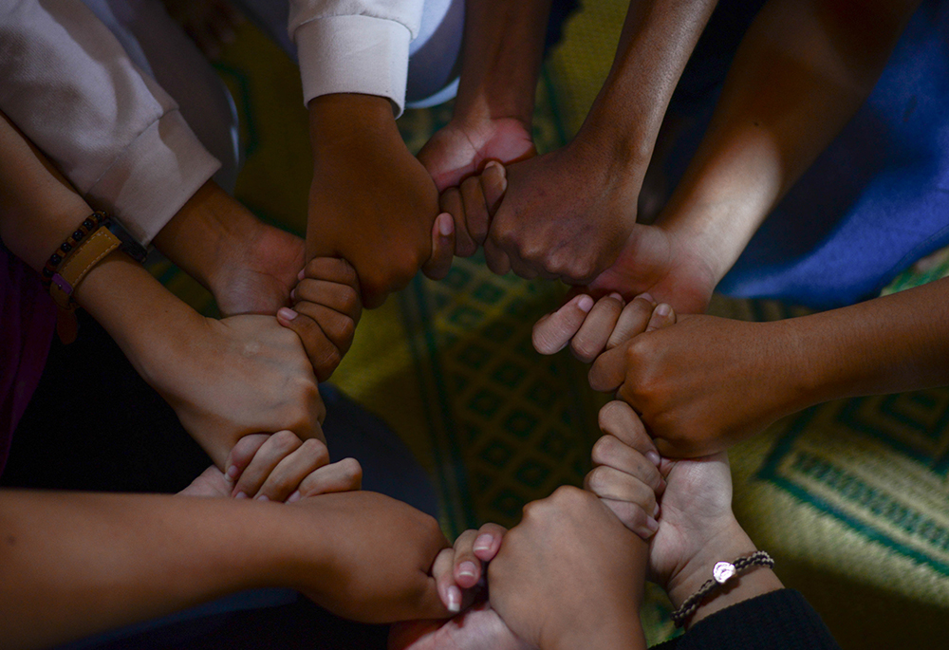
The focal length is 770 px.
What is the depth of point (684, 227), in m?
0.505
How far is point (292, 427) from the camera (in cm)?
43.5
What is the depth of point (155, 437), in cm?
46.3
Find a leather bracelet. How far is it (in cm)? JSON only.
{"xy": [718, 582], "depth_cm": 42.0}
